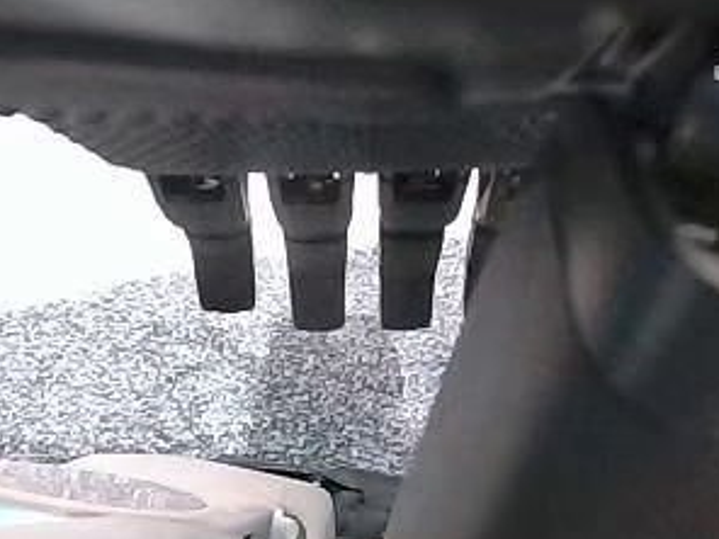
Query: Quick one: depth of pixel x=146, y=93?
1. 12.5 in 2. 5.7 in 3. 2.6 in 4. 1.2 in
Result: 3. 2.6 in
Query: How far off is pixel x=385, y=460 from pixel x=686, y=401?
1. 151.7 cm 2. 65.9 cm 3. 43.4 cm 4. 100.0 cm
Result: 3. 43.4 cm
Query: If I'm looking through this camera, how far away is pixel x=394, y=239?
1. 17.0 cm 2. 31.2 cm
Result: 1. 17.0 cm
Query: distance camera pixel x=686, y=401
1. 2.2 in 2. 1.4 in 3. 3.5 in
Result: 1. 2.2 in
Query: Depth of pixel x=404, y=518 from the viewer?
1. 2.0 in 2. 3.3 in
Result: 2. 3.3 in
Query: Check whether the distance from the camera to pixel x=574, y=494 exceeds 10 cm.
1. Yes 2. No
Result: 2. No
